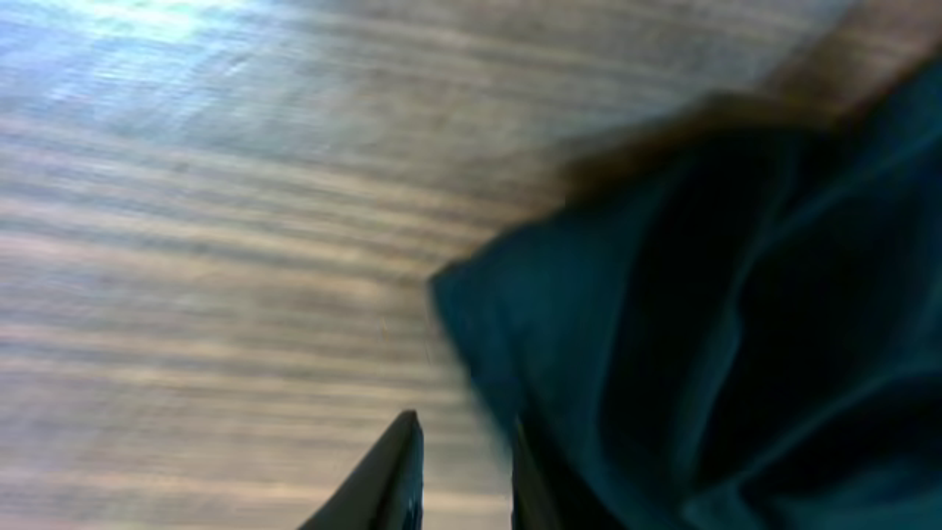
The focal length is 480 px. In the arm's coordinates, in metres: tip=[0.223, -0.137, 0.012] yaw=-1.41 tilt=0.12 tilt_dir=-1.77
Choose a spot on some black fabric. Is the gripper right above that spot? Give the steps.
Black fabric: pixel (698, 317)
Where the gripper would land: (458, 357)
Gap right in the picture ≈ 0.057 m
Gap up in the picture ≈ 0.011 m
Picture right, in the arm's axes = (cos(yaw), sin(yaw)) = (cos(-1.41), sin(-1.41)) = (0.160, -0.987)
Picture up, in the arm's axes = (-sin(yaw), cos(yaw)) = (0.987, 0.160)
Move = gap right · picture right + gap up · picture up = 0.057 · (0.160, -0.987) + 0.011 · (0.987, 0.160) = (0.020, -0.054) m
Goal = tip + move = (0.223, -0.137) + (0.020, -0.054) = (0.243, -0.191) m
Length of the move = √(0.020² + (-0.054)²) = 0.058 m
Lined up (within 0.02 m)? 0.058 ≥ 0.02, so no
